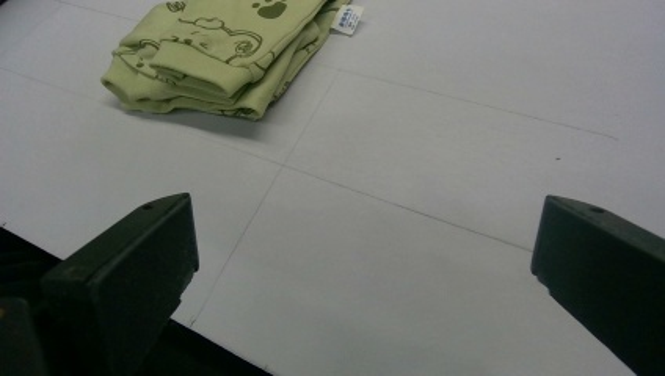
From the lens, the spot at pixel (292, 323) is about 177 millimetres away.
A string stretched from the spot at pixel (432, 165) to the spot at pixel (361, 96) would measure 74 millimetres.
The distance from the camera to the spot at pixel (217, 163) is 229 millimetres.
In this photo, of the spot at pixel (432, 165) and the spot at pixel (361, 96), the more distant one is the spot at pixel (361, 96).
Going straight from the spot at pixel (292, 323) to the spot at pixel (276, 49) covers 171 millimetres.
Along the camera's viewing axis, the spot at pixel (256, 206) is 211 millimetres out.
